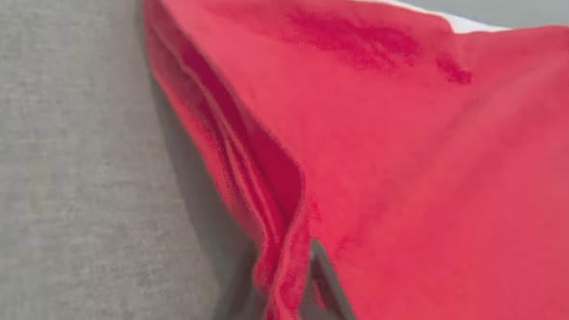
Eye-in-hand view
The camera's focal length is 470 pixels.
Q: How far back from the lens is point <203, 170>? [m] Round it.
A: About 0.13 m.
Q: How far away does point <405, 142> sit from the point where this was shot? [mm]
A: About 156 mm.
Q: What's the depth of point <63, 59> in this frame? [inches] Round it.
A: About 5 in.
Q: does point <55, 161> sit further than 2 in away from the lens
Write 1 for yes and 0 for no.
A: 1
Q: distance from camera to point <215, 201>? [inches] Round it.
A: About 5 in.
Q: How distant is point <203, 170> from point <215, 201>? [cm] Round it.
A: About 1 cm.
